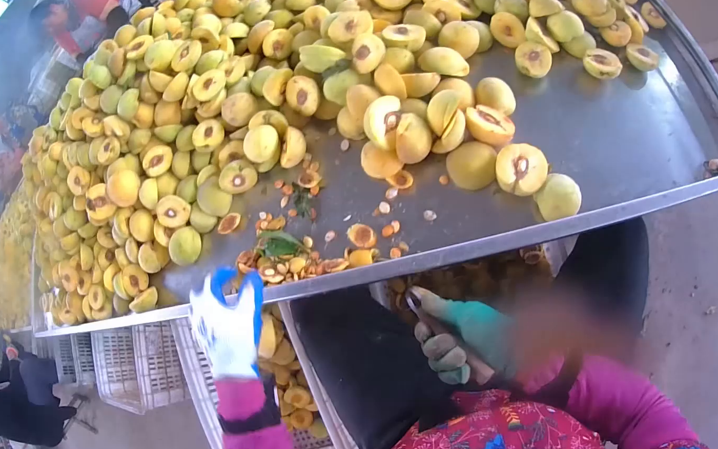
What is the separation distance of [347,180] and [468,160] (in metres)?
0.188

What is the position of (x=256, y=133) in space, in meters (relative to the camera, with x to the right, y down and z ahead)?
(-0.165, -0.150, 0.494)

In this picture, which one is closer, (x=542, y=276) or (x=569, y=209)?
(x=569, y=209)

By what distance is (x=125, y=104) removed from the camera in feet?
1.635

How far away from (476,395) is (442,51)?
1.636ft

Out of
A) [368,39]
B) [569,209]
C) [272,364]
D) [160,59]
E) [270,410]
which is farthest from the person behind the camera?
[272,364]

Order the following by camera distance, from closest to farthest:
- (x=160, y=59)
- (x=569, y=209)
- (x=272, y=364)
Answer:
1. (x=569, y=209)
2. (x=160, y=59)
3. (x=272, y=364)

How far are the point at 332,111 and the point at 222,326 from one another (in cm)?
37.2

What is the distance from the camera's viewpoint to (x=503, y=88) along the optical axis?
42.1 centimetres

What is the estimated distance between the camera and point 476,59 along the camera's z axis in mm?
505

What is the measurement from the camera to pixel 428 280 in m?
0.629

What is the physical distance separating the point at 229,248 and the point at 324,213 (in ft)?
0.637

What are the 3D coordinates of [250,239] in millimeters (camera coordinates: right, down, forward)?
(-188, 24, 536)

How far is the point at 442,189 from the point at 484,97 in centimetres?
16.0

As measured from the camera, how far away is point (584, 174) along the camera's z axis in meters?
0.382

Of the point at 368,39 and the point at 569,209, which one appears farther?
the point at 368,39

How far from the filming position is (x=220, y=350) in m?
0.293

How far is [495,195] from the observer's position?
1.402ft

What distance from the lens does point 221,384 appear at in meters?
0.286

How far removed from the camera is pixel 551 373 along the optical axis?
25.8cm

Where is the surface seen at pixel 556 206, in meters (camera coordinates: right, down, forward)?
(0.249, -0.027, 0.354)

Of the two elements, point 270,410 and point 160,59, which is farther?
point 160,59

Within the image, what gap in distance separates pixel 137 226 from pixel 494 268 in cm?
73.6
